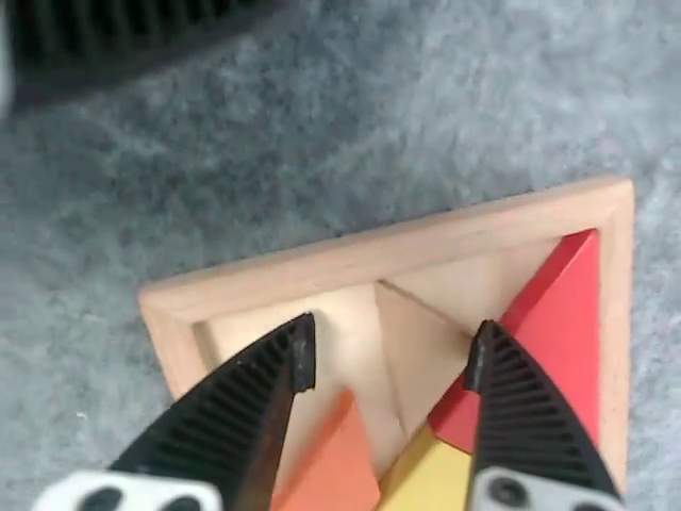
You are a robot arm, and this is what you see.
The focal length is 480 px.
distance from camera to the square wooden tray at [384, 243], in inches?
4.6 inches from the camera.

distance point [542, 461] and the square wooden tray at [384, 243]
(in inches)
Around 2.2 inches, point to point.

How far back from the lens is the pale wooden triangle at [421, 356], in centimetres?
It's about 13.0 centimetres away.

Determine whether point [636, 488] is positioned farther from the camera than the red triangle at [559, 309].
yes

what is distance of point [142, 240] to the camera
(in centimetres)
Depth: 10.8 centimetres.

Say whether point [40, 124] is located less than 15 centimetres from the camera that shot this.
yes

